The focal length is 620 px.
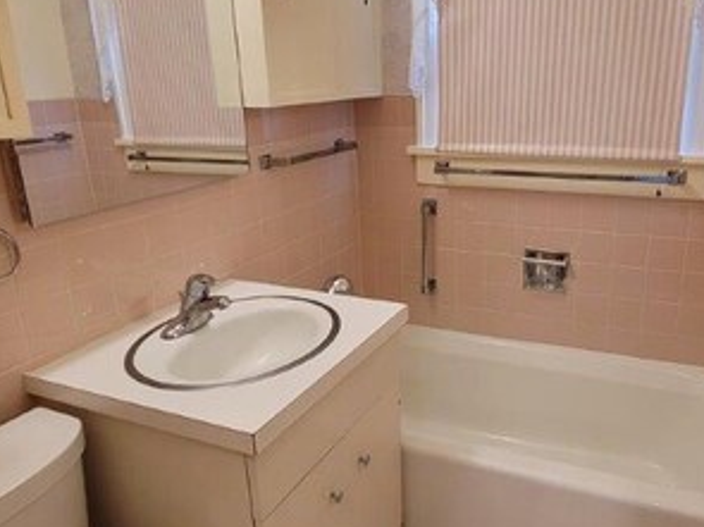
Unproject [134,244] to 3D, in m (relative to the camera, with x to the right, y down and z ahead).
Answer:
(-0.48, -0.04, 1.46)

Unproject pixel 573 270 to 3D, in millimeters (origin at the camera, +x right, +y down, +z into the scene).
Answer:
(763, 26, 2045)

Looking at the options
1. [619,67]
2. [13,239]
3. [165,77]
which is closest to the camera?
[13,239]

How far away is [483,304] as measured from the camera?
7.37 ft

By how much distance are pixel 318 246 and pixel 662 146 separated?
3.74 ft

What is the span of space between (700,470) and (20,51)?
6.83 ft

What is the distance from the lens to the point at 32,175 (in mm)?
1189

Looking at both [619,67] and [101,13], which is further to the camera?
[619,67]

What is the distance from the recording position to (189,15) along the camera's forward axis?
4.99ft

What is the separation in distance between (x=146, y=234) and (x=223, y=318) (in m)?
0.26

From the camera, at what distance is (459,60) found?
6.57 feet

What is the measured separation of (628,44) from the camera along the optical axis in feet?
5.78

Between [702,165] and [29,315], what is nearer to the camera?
[29,315]

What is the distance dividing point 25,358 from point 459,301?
1.47 meters

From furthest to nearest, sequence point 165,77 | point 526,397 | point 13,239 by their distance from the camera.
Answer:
point 526,397 > point 165,77 > point 13,239

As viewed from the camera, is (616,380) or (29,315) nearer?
(29,315)

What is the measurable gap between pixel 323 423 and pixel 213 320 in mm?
423

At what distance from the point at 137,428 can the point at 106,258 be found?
406 mm

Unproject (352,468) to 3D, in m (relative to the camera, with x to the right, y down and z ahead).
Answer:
(0.01, 0.46, 1.38)

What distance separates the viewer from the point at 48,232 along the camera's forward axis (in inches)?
49.4

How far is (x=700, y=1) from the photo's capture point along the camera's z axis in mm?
1627

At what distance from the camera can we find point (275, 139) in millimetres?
1877

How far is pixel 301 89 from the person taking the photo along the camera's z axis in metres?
1.73
